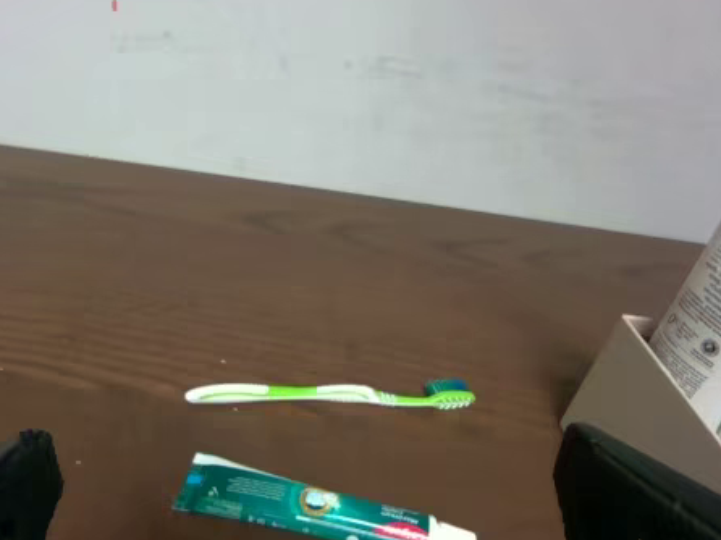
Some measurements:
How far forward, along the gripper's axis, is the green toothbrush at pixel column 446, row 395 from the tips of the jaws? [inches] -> I'd say 8.1 inches.
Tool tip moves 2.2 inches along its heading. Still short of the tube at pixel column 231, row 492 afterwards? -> yes
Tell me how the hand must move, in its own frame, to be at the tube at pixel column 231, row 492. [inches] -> Go 1.2 inches to the left, 5.6 inches down and 4.5 inches forward.
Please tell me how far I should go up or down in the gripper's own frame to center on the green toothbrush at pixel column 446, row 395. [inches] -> It's 6.2 inches down.
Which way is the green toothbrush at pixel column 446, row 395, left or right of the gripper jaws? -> I'd say right.
